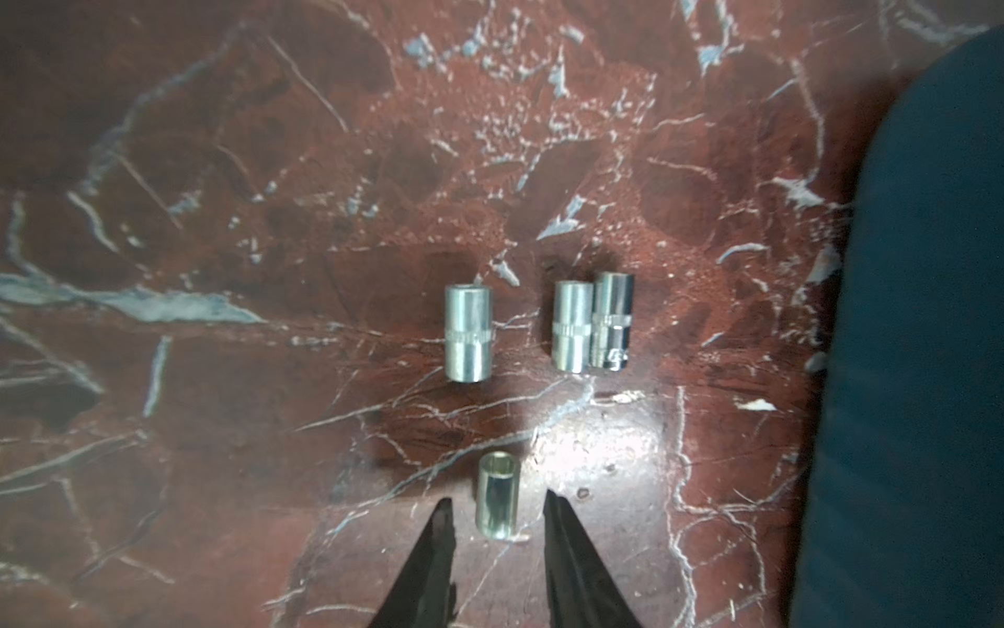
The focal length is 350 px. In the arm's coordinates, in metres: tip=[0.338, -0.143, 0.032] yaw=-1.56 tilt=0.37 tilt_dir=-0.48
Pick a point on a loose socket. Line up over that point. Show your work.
Loose socket: at (497, 503)
Where the gripper would land: (498, 497)
Offset right in the image ≈ -0.001 m
Offset up in the image ≈ -0.002 m
Image right, in the arm's axes = (cos(yaw), sin(yaw)) = (cos(-1.56), sin(-1.56)) = (0.011, -1.000)
Image up, in the arm's axes = (-sin(yaw), cos(yaw)) = (1.000, 0.011)
Move = offset right × image right + offset up × image up = -0.001 × (0.011, -1.000) + (-0.002) × (1.000, 0.011) = (-0.002, 0.001) m
Goal = tip + move = (0.338, -0.143) + (-0.002, 0.001) = (0.336, -0.142) m
Length of the move = √((-0.002)² + 0.001²) = 0.002 m
Lined up to begin with (within 0.02 m)? 0.002 < 0.02, so yes
